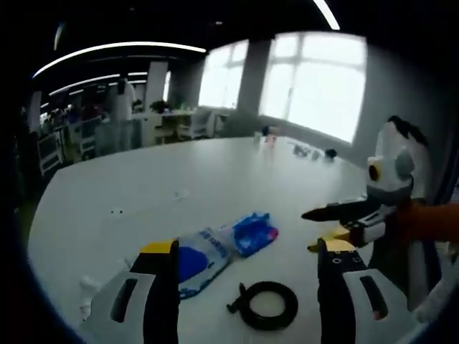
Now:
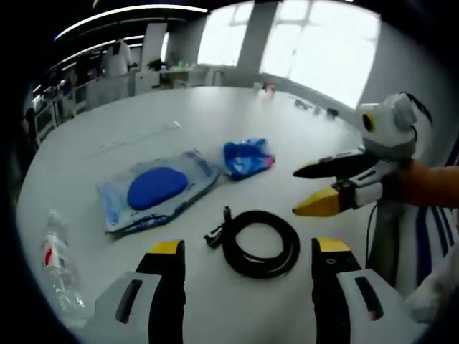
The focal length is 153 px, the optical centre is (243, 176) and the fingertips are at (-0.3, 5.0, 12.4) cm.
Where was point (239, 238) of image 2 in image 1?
[252, 303]
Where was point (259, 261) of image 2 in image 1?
[268, 318]
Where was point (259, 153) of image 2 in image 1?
[264, 226]
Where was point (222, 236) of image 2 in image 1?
[240, 305]
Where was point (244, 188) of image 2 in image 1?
[254, 262]
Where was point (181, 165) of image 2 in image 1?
[199, 244]
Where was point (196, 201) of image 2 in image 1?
[216, 276]
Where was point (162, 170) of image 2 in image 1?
[185, 250]
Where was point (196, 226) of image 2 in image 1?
[219, 297]
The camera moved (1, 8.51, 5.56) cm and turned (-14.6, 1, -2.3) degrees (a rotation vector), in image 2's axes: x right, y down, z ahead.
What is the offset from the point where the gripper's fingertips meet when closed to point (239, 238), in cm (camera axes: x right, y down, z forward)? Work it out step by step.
Match in image 1: (252, 303)
Lens distortion: too large to triangulate
Depth ~ 19.9 cm
Right of the camera ~ -0.7 cm
Down from the camera ~ 8.5 cm
From the fingertips = (right, down, depth) - fingertips = (-0.7, 8.5, 19.9) - (-0.3, 5.0, 12.4) = (-0.4, 3.5, 7.5) cm
Between the fingers? no
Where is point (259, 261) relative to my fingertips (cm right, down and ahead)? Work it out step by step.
Match in image 1: (268, 318)
Lens distortion: too large to triangulate
Depth ~ 16.8 cm
Right of the camera ~ 1.9 cm
Down from the camera ~ 10.4 cm
From the fingertips = (right, down, depth) - fingertips = (1.9, 10.4, 16.8) - (-0.3, 5.0, 12.4) = (2.2, 5.4, 4.4) cm
Between the fingers? no
